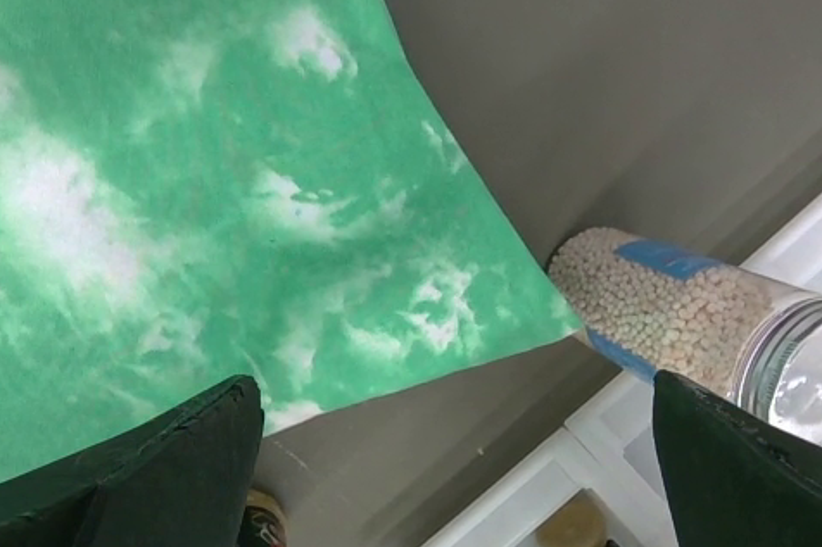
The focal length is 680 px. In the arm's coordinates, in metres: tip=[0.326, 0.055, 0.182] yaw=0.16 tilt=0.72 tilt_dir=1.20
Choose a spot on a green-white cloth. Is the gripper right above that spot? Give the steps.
Green-white cloth: at (177, 171)
Spot straight below the gripper: (323, 269)
Offset right in the picture: about -0.050 m
Offset up in the picture: about 0.041 m
Picture right, in the arm's axes = (cos(yaw), sin(yaw)) = (cos(0.16), sin(0.16)) = (0.987, 0.159)
Picture up, in the arm's axes = (-sin(yaw), cos(yaw)) = (-0.159, 0.987)
Move = offset right * picture right + offset up * picture up = -0.050 * (0.987, 0.159) + 0.041 * (-0.159, 0.987) = (-0.056, 0.033) m
New position = tip + move = (0.326, 0.055) + (-0.056, 0.033) = (0.270, 0.088) m
Distance to move = sqrt((-0.056)^2 + 0.033^2) = 0.065 m
Lined up (within 0.02 m)? 0.065 >= 0.02, so no
